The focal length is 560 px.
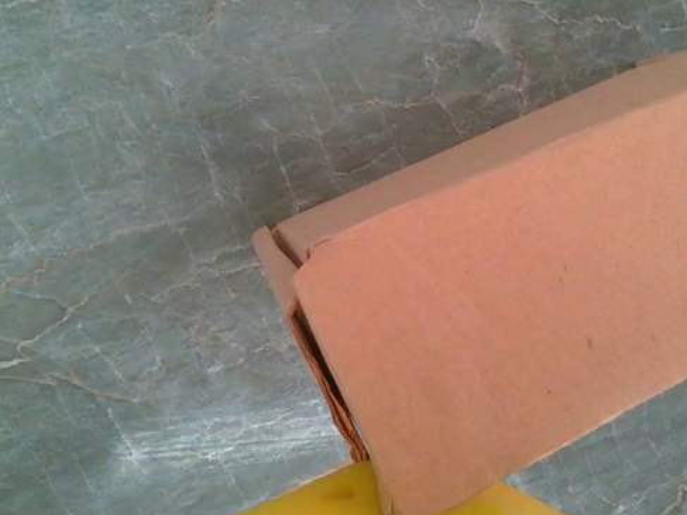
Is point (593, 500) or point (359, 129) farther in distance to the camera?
point (593, 500)

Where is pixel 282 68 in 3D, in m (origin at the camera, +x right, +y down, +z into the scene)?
(-0.018, -0.058, 0.172)

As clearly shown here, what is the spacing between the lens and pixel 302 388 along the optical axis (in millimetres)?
196

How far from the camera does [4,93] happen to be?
0.520 ft

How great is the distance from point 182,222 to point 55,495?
0.101 metres

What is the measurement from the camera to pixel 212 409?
0.191 metres

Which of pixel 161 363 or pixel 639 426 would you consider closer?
pixel 161 363

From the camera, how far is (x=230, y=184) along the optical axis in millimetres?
176

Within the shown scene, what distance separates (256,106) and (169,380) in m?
0.093

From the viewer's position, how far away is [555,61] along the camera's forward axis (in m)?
0.190

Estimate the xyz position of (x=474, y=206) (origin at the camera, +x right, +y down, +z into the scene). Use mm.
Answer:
(21, -8, 90)

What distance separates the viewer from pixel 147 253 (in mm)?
175

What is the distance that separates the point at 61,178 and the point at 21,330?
1.90 inches

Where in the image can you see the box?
(567,271)

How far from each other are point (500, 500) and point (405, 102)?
0.136m

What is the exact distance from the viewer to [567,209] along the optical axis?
90mm

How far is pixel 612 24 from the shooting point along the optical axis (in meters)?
0.192

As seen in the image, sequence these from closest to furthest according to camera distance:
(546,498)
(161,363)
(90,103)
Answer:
(90,103) → (161,363) → (546,498)
